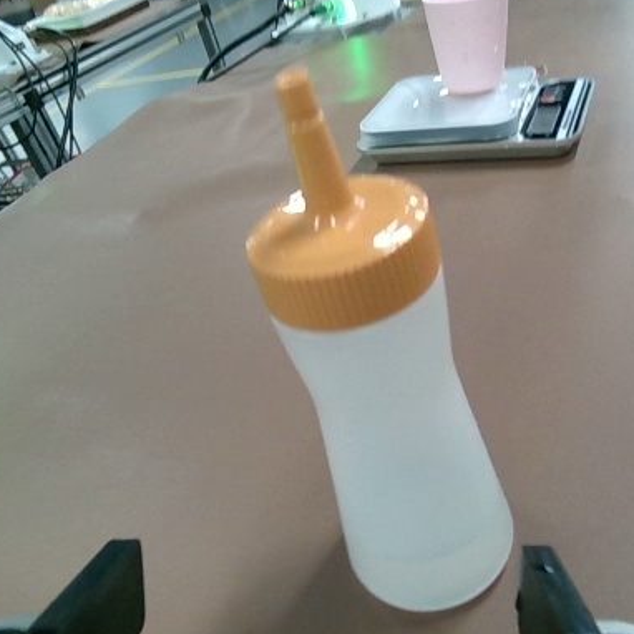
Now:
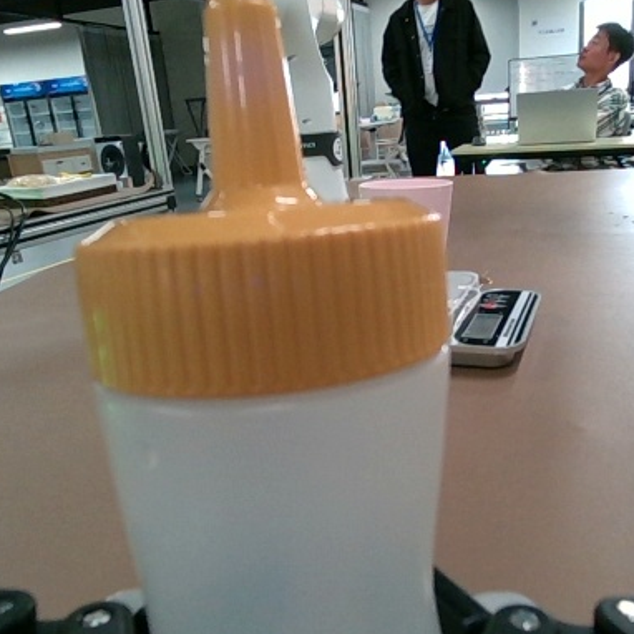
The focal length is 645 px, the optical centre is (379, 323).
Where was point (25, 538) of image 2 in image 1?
[233, 323]
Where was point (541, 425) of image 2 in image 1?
[597, 202]
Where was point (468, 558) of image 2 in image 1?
[546, 303]
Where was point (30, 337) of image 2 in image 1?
[154, 175]
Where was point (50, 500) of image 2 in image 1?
[237, 297]
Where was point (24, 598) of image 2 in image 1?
on the gripper
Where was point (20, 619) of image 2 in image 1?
on the gripper
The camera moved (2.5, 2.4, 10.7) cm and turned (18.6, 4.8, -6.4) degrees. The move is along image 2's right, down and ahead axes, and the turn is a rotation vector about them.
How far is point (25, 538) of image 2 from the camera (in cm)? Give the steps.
Match in image 1: (233, 323)
Lens distortion: small
With the camera's turn undone = (233, 323) rotated by (-18.6, -4.8, 6.4) degrees = (154, 521)
Parallax in x = 154 - 25 = 129 px
Pixels from centre = 154 - 379 = -225 px
Depth = (focal length × move right - pixels from centre × move ahead) / parallax = (645 × 2.5 - (-225) × 10.7) / 129 = (1612.5 - (-2407.5)) / 129 = 4020 / 129 = 31.2 cm
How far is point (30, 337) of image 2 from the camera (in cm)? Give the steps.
Match in image 1: (154, 175)
Lens distortion: small
With the camera's turn undone = (154, 175) rotated by (-18.6, -4.8, 6.4) degrees = (105, 358)
Parallax in x = 105 - 30 = 75 px
Pixels from centre = 105 - 379 = -274 px
Depth = (focal length × move right - pixels from centre × move ahead) / parallax = (645 × 2.5 - (-274) × 10.7) / 75 = (1612.5 - (-2931.8)) / 75 = 4544.3 / 75 = 60.6 cm
